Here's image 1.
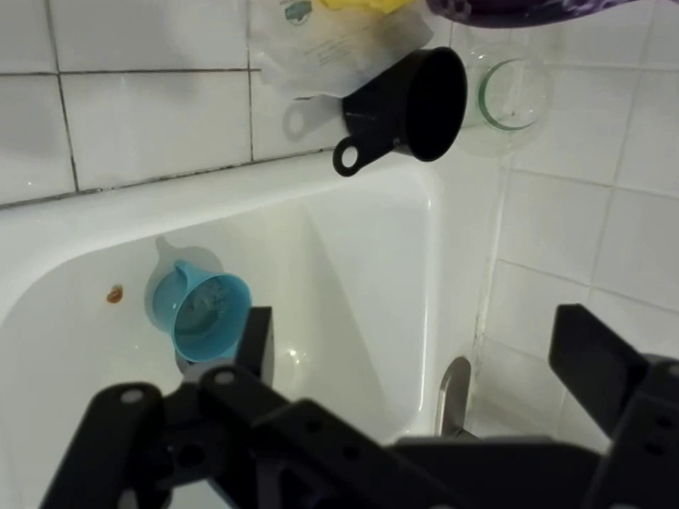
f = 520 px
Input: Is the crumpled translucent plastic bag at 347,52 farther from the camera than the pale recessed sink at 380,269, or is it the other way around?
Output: That would be the pale recessed sink.
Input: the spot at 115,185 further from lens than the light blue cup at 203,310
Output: no
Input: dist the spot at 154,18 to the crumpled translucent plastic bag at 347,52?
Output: ~12.9 cm
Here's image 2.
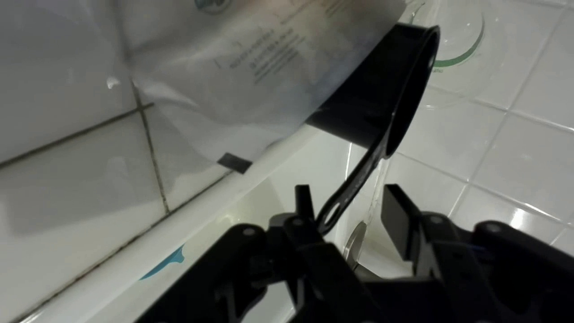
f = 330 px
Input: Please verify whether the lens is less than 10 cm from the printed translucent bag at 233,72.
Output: no
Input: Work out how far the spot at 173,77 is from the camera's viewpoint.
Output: Depth: 12.5 cm.
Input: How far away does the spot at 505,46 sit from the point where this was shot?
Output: It's about 35.8 cm away.
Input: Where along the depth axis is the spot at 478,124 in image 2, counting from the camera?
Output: About 41.3 cm from the camera.
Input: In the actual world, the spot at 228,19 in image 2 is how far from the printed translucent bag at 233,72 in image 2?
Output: Straight line: 2.1 cm.
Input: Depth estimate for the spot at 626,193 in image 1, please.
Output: About 54.0 cm.
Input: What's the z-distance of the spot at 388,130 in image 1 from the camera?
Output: About 33.6 cm.
